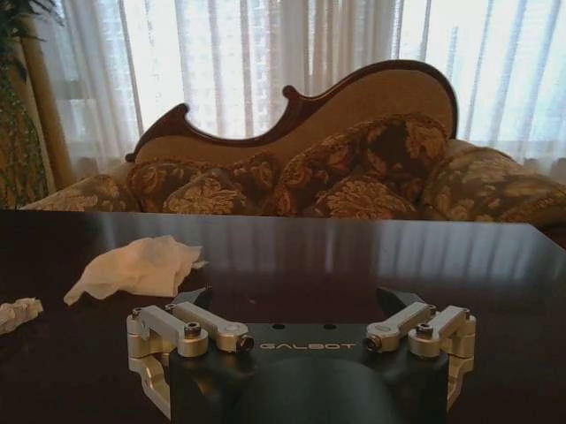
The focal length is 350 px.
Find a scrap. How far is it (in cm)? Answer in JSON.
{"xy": [19, 312], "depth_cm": 34.2}
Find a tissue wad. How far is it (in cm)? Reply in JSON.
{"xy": [138, 266], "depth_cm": 41.4}
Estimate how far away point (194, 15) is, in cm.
213.8
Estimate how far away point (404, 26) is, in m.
2.071
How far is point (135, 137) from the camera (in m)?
2.459
